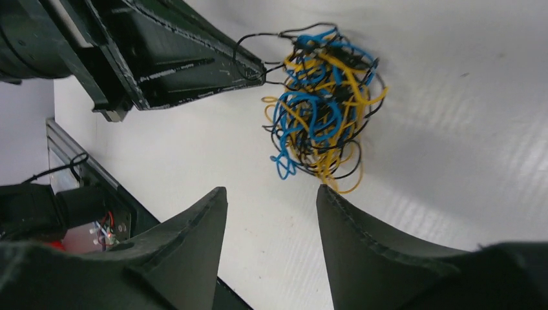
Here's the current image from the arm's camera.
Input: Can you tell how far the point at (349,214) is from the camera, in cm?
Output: About 10.0 cm from the camera.
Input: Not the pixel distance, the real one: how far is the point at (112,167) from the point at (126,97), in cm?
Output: That's roughly 32.1 cm.
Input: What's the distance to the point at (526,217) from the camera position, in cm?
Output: 14.6 cm.
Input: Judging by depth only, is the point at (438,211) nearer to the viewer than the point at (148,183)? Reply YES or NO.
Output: YES
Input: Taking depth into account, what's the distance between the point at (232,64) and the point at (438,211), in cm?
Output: ~16.0 cm
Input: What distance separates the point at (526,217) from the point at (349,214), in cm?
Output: Best guess: 11.6 cm.
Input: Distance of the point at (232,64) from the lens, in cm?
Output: 18.3 cm from the camera.
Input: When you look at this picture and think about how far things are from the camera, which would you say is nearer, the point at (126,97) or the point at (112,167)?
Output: It looks like the point at (126,97) is nearer.
